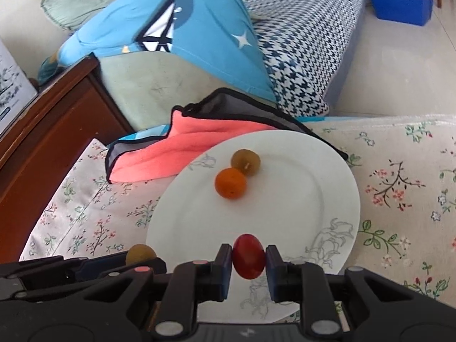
Prompt: If this were one lens of a stereo pair, which would show the smaller disparity between left and right images: the red tomato-like fruit @ (249,258) or the small orange @ (229,181)?
Response: The small orange

Prompt: Cutting a taut straight cable from the camera to each object, which object, the small orange @ (229,181) or the red tomato-like fruit @ (249,258), gets the shorter cable?
Response: The red tomato-like fruit

Prompt: If the photo were flipped horizontally, which side would the floral cloth @ (431,231) be on, left or right?
Response: Left

